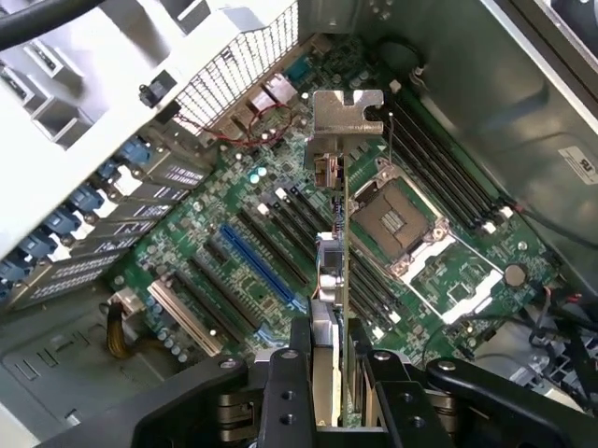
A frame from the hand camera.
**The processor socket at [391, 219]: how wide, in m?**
0.063 m

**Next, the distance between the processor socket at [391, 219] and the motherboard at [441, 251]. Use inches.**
2.0 in

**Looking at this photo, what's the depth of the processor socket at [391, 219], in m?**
0.332 m

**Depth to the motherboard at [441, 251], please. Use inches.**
12.7 in

